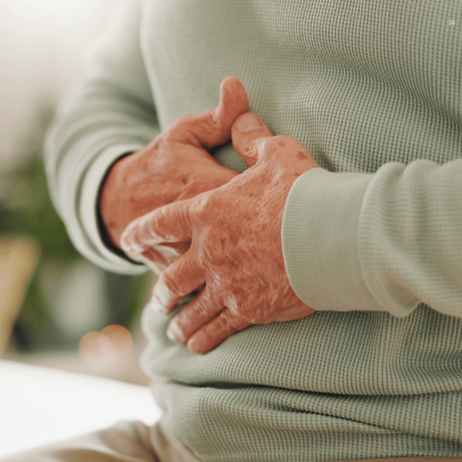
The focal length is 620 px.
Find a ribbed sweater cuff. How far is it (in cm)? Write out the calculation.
Location: (325, 240)
Endpoints: (319, 168), (331, 309)
Span in pixels = √((331 − 319)² + (309 − 168)²) = 142 px
Real span ≈ 9.0 cm
Distance = focal length × real span / span in pixels = 620 × 9.0 / 142 = 39.3 cm
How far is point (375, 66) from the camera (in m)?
0.43
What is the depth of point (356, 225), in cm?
37.4
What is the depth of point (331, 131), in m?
0.44
